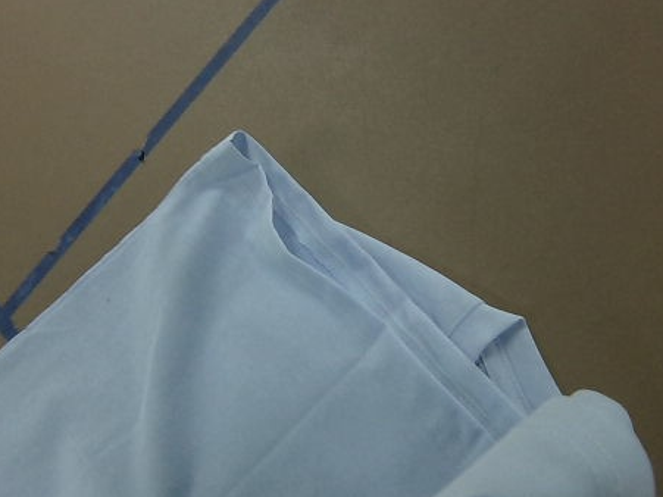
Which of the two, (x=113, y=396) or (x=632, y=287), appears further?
(x=113, y=396)

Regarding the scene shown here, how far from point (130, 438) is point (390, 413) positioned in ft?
0.452

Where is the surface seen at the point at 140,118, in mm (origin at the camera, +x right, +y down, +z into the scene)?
(-115, -79, 415)

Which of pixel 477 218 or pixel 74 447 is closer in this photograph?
pixel 477 218

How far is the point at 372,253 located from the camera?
340 mm

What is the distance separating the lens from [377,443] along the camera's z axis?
1.019 ft

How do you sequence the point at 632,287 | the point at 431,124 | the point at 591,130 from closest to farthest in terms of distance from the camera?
1. the point at 632,287
2. the point at 591,130
3. the point at 431,124

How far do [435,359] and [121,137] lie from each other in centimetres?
23.4

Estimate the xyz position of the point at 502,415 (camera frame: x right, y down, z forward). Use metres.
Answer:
(0.075, 0.073, 0.297)

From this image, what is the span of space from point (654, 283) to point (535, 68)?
0.123 meters

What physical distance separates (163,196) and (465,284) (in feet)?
0.593

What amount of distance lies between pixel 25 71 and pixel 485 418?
370 millimetres

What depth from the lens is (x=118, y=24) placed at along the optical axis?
44.4 centimetres

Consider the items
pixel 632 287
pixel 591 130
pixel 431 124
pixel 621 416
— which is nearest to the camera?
pixel 621 416

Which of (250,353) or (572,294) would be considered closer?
(572,294)

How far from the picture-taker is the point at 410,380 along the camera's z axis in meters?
0.314

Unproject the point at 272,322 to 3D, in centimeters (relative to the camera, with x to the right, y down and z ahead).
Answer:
(-3.0, 3.8, 34.4)

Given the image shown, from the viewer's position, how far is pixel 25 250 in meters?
0.412

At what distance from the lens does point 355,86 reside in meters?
0.374

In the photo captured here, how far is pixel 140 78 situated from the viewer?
1.391ft

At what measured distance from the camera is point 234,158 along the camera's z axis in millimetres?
380

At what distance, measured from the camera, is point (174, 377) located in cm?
35.3

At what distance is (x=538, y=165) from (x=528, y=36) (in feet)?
0.239
